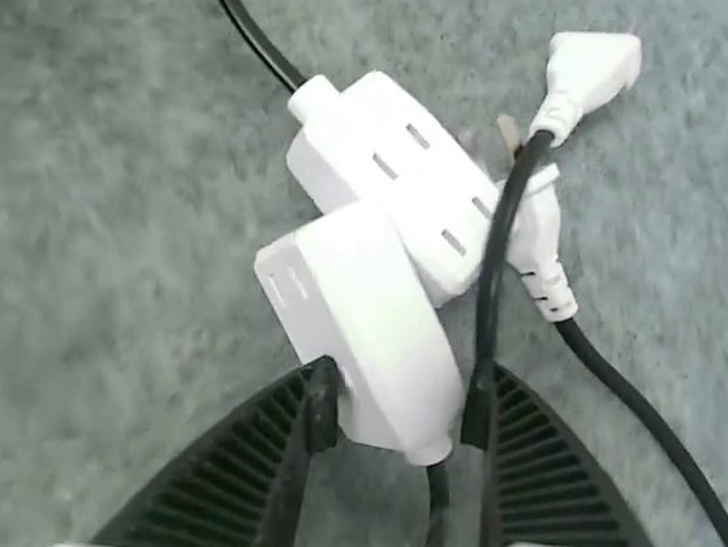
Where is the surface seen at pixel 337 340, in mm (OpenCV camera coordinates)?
(-5, 13, 115)

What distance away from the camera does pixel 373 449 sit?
0.139 meters

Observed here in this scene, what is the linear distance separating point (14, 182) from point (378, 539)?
0.110 meters

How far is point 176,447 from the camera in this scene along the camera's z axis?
125 mm

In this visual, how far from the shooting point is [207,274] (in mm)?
132

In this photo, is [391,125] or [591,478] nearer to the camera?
[591,478]

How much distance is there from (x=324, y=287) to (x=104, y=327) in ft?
0.157

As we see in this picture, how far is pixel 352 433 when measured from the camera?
0.415 feet

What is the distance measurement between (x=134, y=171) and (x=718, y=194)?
17.7cm

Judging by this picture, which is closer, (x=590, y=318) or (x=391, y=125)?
(x=391, y=125)

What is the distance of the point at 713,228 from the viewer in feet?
0.617

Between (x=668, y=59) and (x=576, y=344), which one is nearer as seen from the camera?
(x=576, y=344)

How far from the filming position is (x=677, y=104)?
190 millimetres

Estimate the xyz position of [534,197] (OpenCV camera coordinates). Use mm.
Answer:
(41, -18, 138)

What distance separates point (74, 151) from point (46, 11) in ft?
0.102

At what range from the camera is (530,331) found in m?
0.158

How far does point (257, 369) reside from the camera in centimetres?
13.2

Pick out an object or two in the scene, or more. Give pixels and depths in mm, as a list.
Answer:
- slotted outlet block (403, 180): 127 mm
